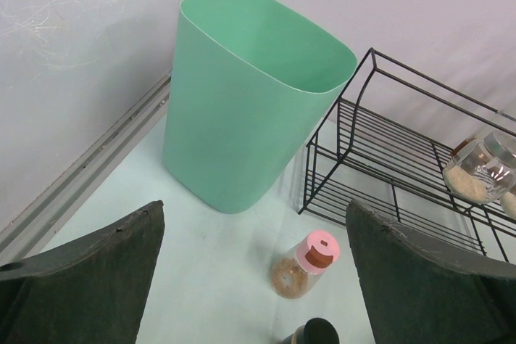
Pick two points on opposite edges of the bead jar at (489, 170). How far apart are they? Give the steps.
Physical size ≈ 9.1 cm
Opposite edges: (465, 146), (508, 189)
Apparent size = √((508 − 465)² + (189 − 146)²) = 61 px
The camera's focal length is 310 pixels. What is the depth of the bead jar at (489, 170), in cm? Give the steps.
Distance from the camera = focal length × physical size ÷ apparent size = 310 × 9.1 ÷ 61 = 46.2 cm
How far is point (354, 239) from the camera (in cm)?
13.7
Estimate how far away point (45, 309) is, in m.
0.07
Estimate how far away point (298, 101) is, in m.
0.33
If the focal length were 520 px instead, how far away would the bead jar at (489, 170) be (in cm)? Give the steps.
Distance from the camera = focal length × physical size ÷ apparent size = 520 × 9.1 ÷ 61 = 77.6 cm
